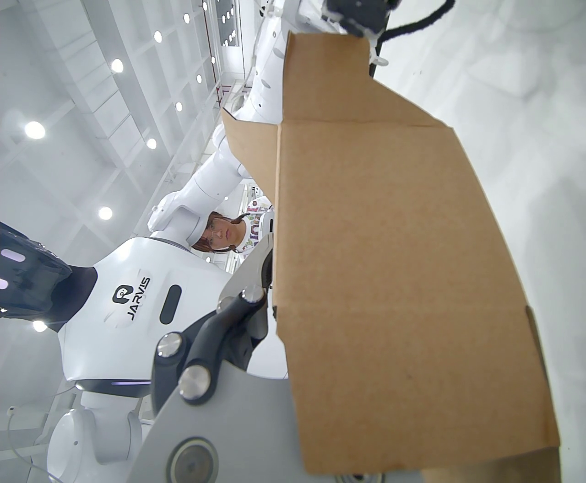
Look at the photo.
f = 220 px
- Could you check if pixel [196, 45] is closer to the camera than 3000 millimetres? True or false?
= false
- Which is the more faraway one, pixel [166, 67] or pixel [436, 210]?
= pixel [166, 67]
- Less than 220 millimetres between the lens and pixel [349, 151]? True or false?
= true
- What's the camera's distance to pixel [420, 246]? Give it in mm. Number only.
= 68
